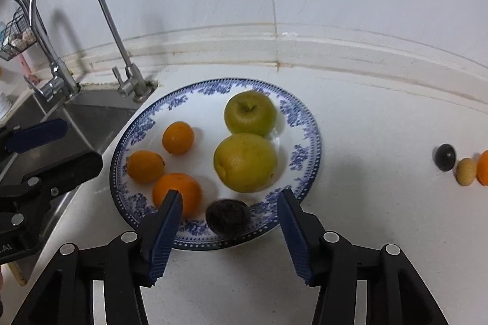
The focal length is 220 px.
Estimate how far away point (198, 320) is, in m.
0.117
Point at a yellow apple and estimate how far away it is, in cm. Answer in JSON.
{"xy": [244, 162], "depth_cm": 16.0}
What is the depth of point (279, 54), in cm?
31.7
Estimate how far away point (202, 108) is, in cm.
27.4
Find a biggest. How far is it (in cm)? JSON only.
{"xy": [190, 192], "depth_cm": 16.9}
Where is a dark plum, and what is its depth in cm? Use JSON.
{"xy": [228, 216], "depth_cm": 14.2}
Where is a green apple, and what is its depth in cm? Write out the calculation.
Pixel: (249, 113)
Opposite edges: (224, 109), (276, 115)
Size in the image = sqrt((276 - 224)^2 + (115 - 109)^2) = 52 px
Physical size: about 4.9 cm
Distance = focal length * physical size / size in the image = 220 * 4.9 / 52 = 20.7 cm
